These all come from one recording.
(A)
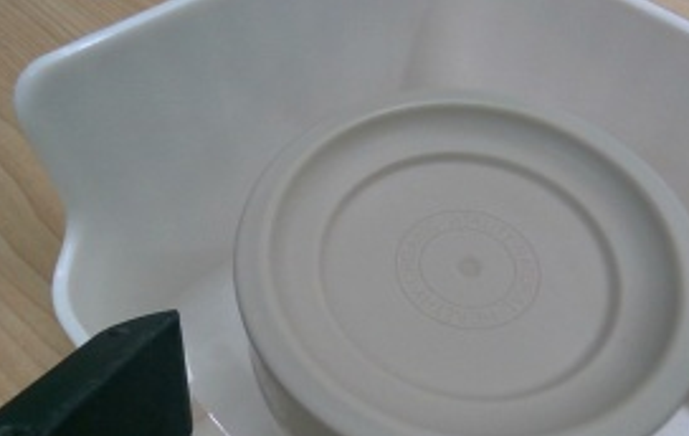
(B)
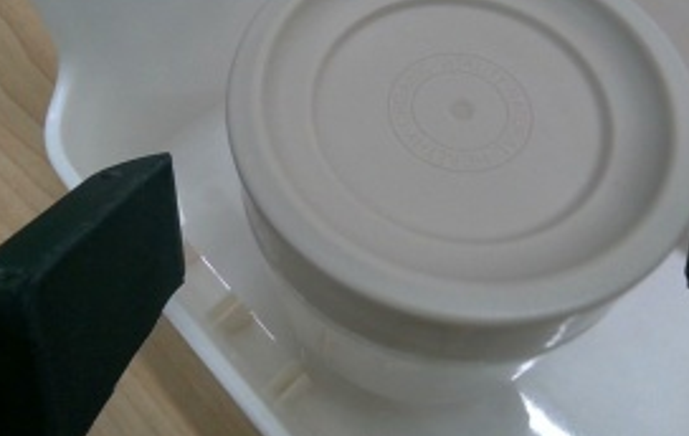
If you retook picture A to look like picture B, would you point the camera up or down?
down
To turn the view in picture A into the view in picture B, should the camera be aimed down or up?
down
